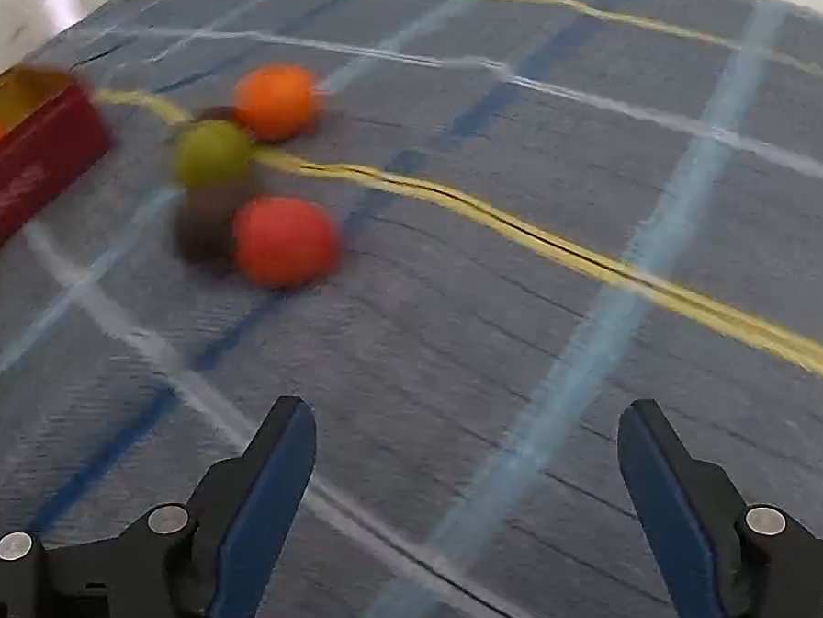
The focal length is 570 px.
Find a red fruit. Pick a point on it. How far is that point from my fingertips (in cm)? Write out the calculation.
Where the fingertips would meet: pixel (468, 413), depth ~ 12.9 cm
Red fruit: pixel (286, 237), depth ~ 18.6 cm
Forward = object depth - fingertip depth = 18.6 - 12.9 = 5.7 cm
Right of the fingertips ~ -6.1 cm
Down from the fingertips ~ -4.3 cm
Distance = sqrt(forward**2 + right**2 + down**2) = sqrt(5.7**2 + (-6.1)**2 + (-4.3)**2) = 9.4 cm
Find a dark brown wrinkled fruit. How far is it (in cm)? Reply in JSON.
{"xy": [204, 212], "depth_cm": 19.4}
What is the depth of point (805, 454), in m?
0.13
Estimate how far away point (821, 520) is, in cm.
11.8
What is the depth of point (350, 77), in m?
0.32
